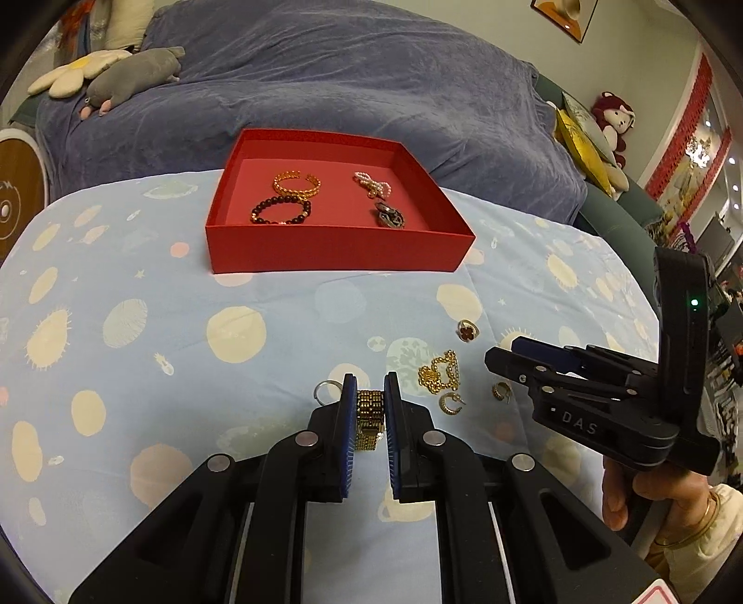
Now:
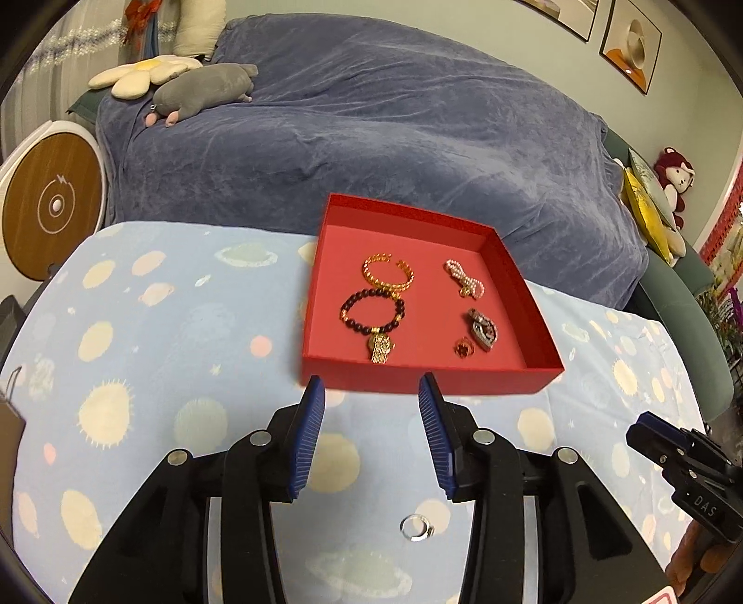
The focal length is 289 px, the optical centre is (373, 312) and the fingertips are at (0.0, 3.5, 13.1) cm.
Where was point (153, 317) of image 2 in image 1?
[90, 252]
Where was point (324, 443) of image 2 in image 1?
[230, 318]
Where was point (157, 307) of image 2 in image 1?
[94, 243]
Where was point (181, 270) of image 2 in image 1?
[115, 212]
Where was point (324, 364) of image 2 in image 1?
[227, 235]
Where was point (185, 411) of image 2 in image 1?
[113, 314]
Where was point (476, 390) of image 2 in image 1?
[384, 265]
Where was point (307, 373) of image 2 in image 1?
[216, 258]
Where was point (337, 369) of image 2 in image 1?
[241, 243]
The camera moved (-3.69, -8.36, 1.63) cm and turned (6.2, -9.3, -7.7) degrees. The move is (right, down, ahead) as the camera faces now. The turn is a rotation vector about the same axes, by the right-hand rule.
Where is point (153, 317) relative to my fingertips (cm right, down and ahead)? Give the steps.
Same point in image 1: (90, 252)
Lens distortion: too large to triangulate
Depth ≈ 22.3 cm
Right of the camera ≈ -21.7 cm
Down from the camera ≈ 0.5 cm
Offset = (right, down, depth) - fingertips = (-21.7, 0.5, 22.3) - (0.0, 3.5, 13.1) = (-21.7, -3.0, 9.2) cm
Would closing now pinch that exact spot? no
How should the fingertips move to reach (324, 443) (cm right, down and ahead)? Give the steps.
Same point in image 1: (230, 318)
Lens distortion: too large to triangulate
Depth ≈ 19.5 cm
Right of the camera ≈ -3.6 cm
Down from the camera ≈ 9.7 cm
Offset = (right, down, depth) - fingertips = (-3.6, 9.7, 19.5) - (0.0, 3.5, 13.1) = (-3.6, 6.2, 6.4) cm
Would closing now pinch that exact spot? no
